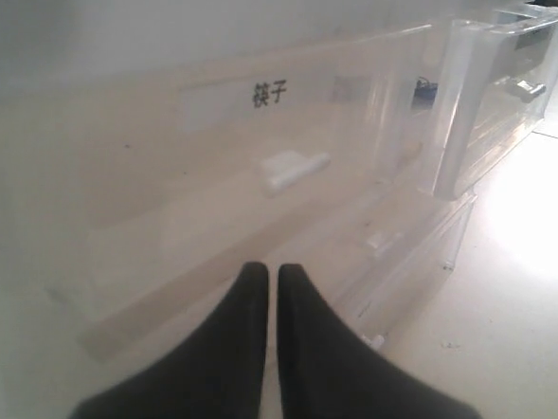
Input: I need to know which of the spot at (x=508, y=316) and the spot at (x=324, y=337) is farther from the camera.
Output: the spot at (x=508, y=316)
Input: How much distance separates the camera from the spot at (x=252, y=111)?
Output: ~11.5 cm
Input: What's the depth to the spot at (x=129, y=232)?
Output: ~10.1 cm
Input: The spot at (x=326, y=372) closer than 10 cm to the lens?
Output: yes
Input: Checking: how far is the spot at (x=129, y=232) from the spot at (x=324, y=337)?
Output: ~4.8 cm
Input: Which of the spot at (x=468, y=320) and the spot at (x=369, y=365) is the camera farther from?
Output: the spot at (x=468, y=320)
